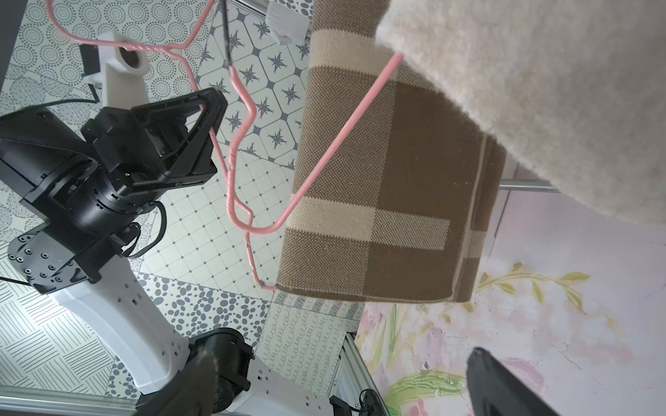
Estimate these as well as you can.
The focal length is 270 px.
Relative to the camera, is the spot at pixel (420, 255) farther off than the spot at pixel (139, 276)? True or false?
false
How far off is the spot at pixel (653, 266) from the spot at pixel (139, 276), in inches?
Approximately 35.8 inches.
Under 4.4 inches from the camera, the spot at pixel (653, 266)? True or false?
false
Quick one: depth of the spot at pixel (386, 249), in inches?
9.1 inches.
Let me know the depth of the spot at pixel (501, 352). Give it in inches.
I'd estimate 14.5 inches.
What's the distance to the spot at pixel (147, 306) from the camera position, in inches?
It's 14.6 inches away.
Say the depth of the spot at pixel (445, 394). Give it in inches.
The spot at pixel (445, 394) sits about 17.0 inches away.
